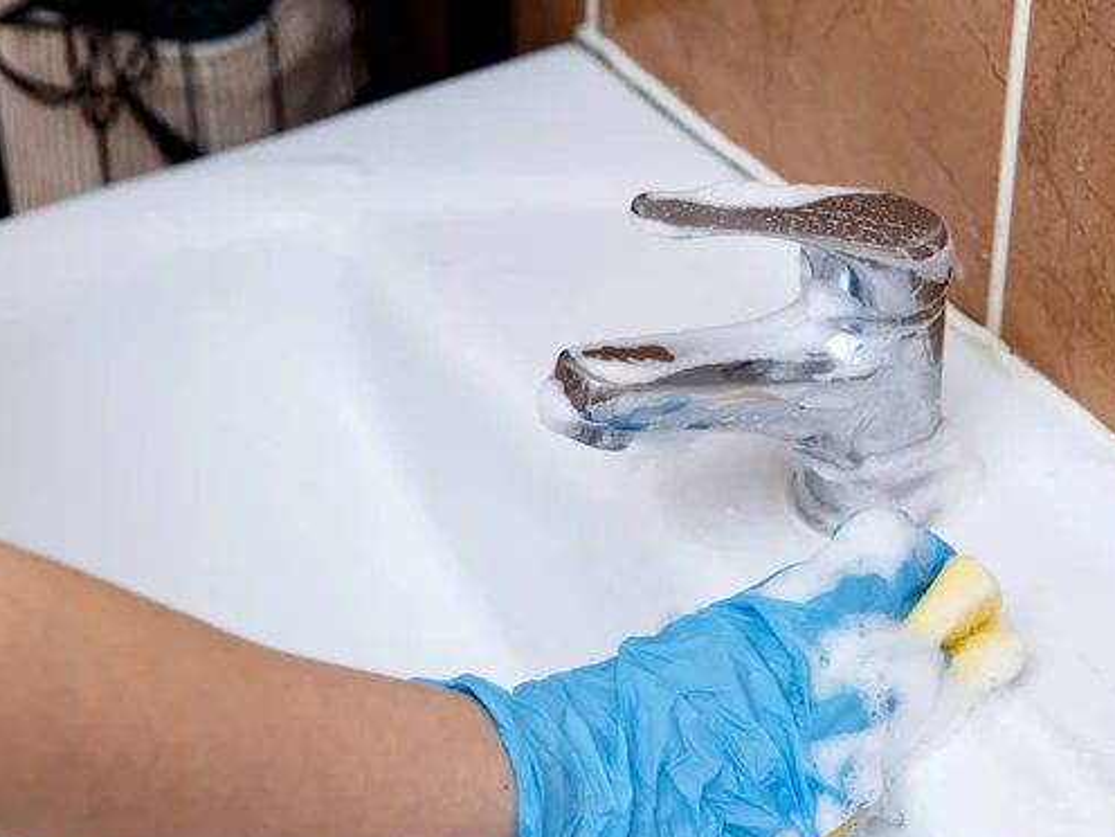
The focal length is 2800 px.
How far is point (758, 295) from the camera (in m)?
1.067
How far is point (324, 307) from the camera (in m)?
1.126
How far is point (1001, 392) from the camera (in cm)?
100.1
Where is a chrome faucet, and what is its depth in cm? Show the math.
Pixel: (796, 349)
Opposite edges: (558, 367), (940, 340)
Apparent size = √((940 - 558)² + (367 - 340)²) = 383 px
Physical size ≈ 12.6 cm
Depth = focal length · physical size / apparent size = 2800 · 12.6 / 383 = 92.1 cm
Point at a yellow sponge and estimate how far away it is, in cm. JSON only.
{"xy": [965, 646], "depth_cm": 90.7}
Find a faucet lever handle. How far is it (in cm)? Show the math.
Pixel: (803, 219)
Opposite edges: (632, 201), (949, 237)
Apparent size = √((949 - 632)² + (237 - 201)²) = 319 px
Physical size ≈ 10.2 cm
Depth = focal length · physical size / apparent size = 2800 · 10.2 / 319 = 89.5 cm
